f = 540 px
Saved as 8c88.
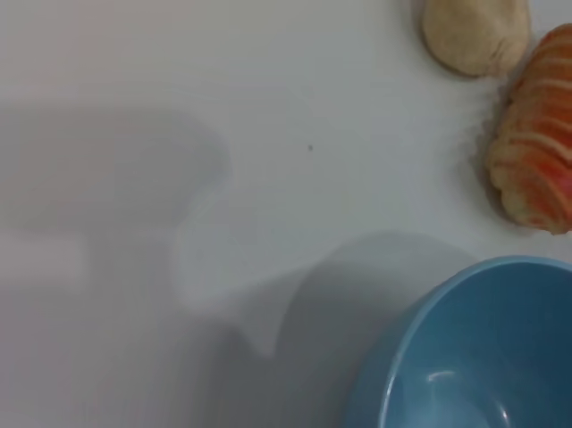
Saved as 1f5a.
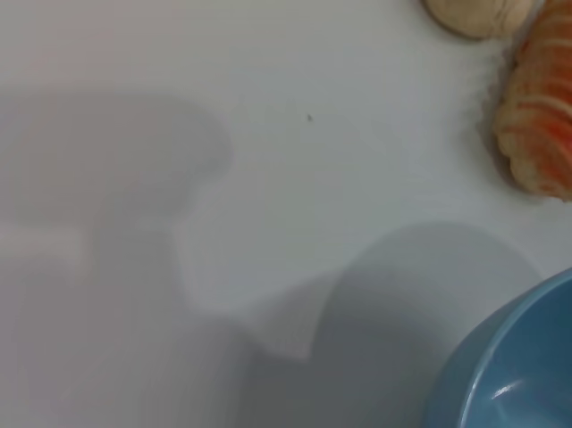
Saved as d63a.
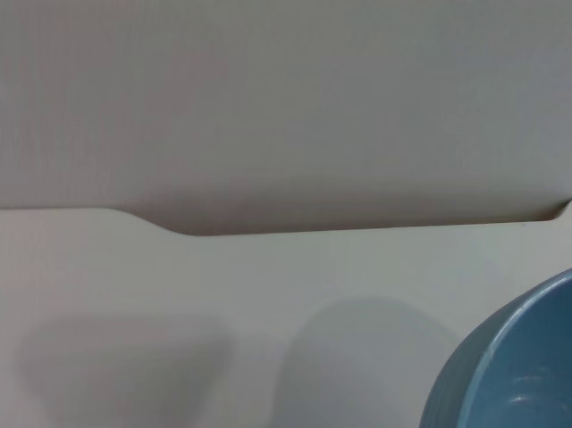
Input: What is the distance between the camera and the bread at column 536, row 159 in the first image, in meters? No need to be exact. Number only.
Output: 0.28
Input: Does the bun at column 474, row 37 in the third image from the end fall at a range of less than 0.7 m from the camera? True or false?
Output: True.
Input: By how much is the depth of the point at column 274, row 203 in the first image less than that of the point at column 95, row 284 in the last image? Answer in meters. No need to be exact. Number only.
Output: 0.05
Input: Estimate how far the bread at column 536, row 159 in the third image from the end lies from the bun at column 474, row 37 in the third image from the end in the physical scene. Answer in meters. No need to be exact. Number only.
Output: 0.08
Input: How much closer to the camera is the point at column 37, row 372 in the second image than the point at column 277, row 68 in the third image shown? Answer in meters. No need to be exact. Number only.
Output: 0.09
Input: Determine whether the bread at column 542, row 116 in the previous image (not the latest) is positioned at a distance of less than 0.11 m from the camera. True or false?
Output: False.
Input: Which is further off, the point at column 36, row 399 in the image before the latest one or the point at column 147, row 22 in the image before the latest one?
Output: point at column 147, row 22 in the image before the latest one
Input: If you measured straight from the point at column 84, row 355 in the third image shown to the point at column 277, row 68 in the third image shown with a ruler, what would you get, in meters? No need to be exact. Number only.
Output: 0.18
